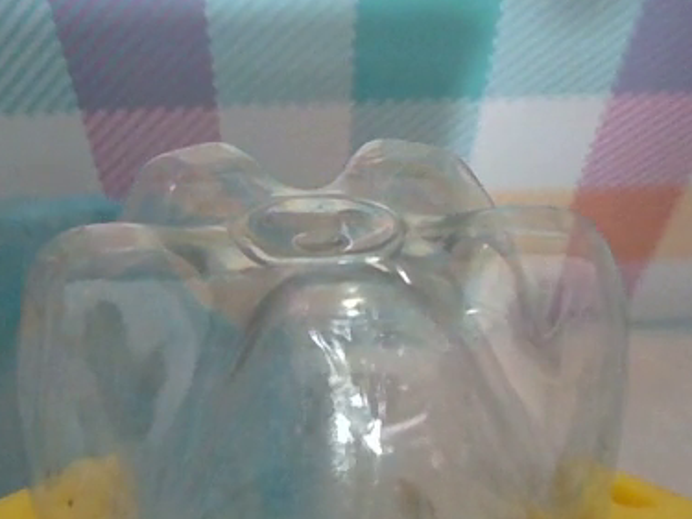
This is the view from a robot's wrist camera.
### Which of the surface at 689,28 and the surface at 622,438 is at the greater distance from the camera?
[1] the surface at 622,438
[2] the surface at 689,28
[1] the surface at 622,438

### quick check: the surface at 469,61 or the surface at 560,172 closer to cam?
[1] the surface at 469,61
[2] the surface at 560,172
[1] the surface at 469,61

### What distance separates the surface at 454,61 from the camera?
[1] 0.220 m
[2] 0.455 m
[2] 0.455 m

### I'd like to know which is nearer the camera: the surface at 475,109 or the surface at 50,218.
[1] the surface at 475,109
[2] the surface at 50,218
[2] the surface at 50,218

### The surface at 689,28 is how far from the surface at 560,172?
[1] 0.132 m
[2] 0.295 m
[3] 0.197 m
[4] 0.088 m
[1] 0.132 m

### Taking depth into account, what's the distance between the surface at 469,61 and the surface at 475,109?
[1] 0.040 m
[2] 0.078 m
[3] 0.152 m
[1] 0.040 m

